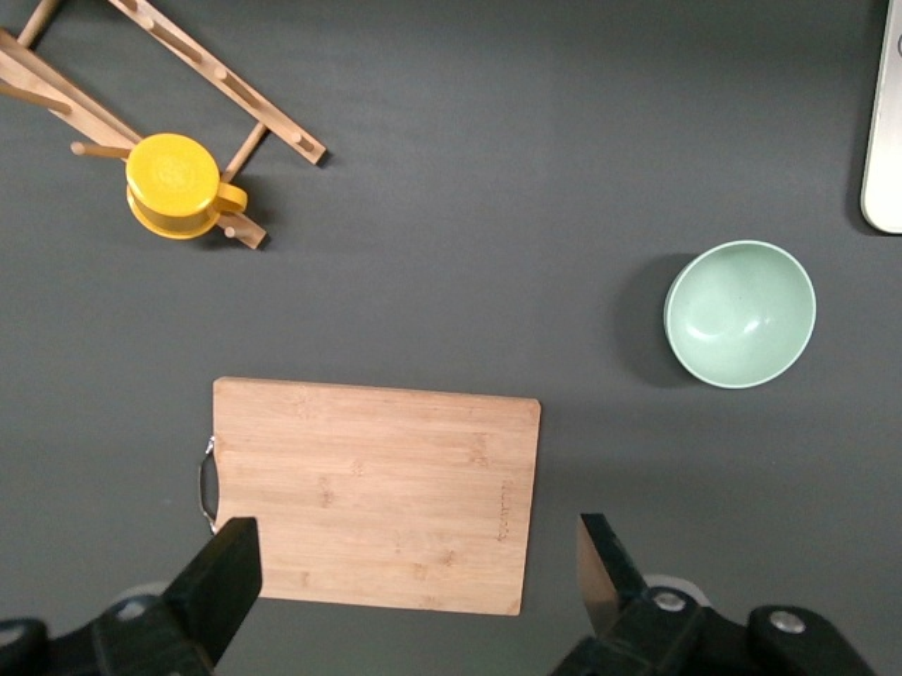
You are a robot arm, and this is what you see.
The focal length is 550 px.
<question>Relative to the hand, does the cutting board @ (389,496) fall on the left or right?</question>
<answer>Left</answer>
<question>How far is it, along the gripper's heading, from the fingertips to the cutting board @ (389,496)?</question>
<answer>0.394 meters</answer>
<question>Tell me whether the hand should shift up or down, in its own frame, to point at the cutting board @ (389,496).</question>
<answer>Down</answer>
